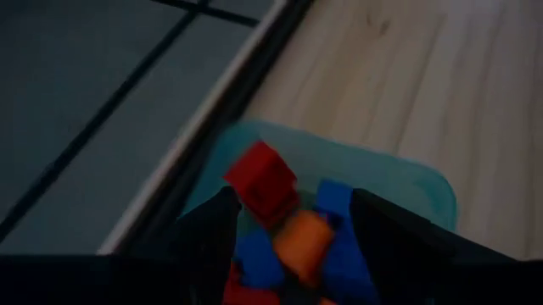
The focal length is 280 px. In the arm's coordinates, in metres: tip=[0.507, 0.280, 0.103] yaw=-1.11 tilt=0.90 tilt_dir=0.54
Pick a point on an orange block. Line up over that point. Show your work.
Orange block: at (301, 241)
Spot straight below the gripper: (300, 238)
Offset right in the image ≈ 0.001 m
Offset up in the image ≈ -0.003 m
Image right, in the arm's axes = (cos(yaw), sin(yaw)) = (cos(-1.11), sin(-1.11)) = (0.445, -0.896)
Image up, in the arm's axes = (-sin(yaw), cos(yaw)) = (0.896, 0.445)
Move = offset right * image right + offset up * image up = 0.001 * (0.445, -0.896) + (-0.003) * (0.896, 0.445) = (-0.002, -0.002) m
Target = tip + move = (0.507, 0.280) + (-0.002, -0.002) = (0.505, 0.278) m
Distance to move = sqrt((-0.002)^2 + (-0.002)^2) = 0.003 m
Lined up already (within 0.02 m)? 0.003 < 0.02, so yes
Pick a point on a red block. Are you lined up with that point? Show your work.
Red block: at (261, 178)
Spot straight below the gripper: (300, 238)
Offset right in the image ≈ -0.019 m
Offset up in the image ≈ 0.025 m
Image right, in the arm's axes = (cos(yaw), sin(yaw)) = (cos(-1.11), sin(-1.11)) = (0.445, -0.896)
Image up, in the arm's axes = (-sin(yaw), cos(yaw)) = (0.896, 0.445)
Move = offset right * image right + offset up * image up = -0.019 * (0.445, -0.896) + 0.025 * (0.896, 0.445) = (0.014, 0.028) m
Target = tip + move = (0.507, 0.280) + (0.014, 0.028) = (0.521, 0.308) m
Distance to move = sqrt(0.014^2 + 0.028^2) = 0.031 m
Lined up (within 0.02 m)? 0.031 >= 0.02, so no
